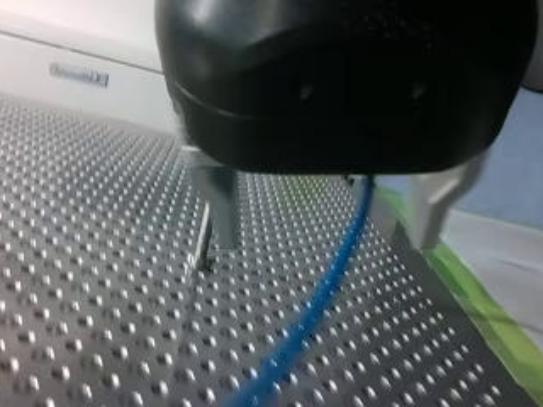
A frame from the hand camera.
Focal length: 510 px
Relative to the camera, the spot at pixel x=414, y=275 sits at a depth of 0.426 m.
Relative to the camera, the spot at pixel x=467, y=234 sits at a depth of 0.612 m.
The extra depth of the spot at pixel x=138, y=197 over the spot at pixel x=11, y=278 is 0.165 m.
Depth comparison of the spot at pixel x=319, y=180 and the spot at pixel x=121, y=262: the farther is the spot at pixel x=319, y=180.
